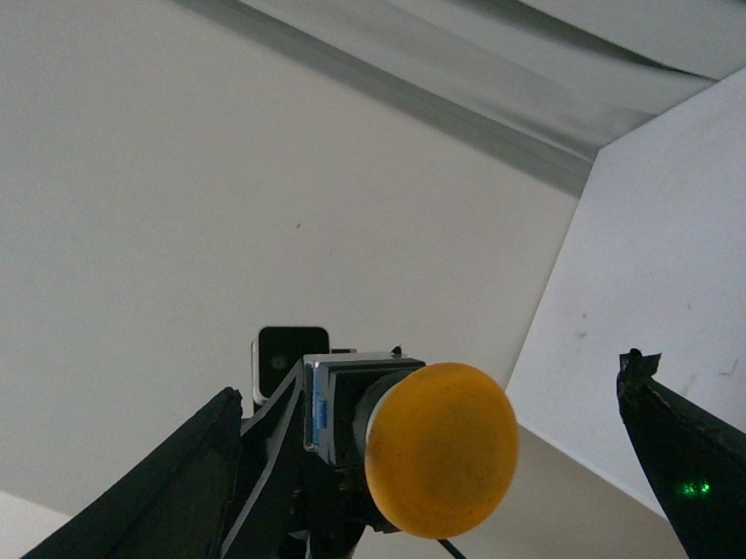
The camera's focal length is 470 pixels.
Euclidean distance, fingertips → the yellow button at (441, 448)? approximately 0.014 meters
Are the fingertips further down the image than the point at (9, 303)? yes
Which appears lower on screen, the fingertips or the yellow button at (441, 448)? the yellow button at (441, 448)
